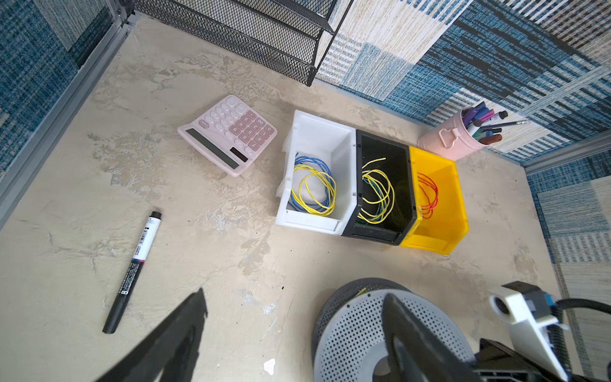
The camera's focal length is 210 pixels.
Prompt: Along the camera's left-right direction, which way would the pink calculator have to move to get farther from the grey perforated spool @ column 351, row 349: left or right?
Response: left

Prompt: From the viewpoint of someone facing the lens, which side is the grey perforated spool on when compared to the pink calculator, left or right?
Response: left

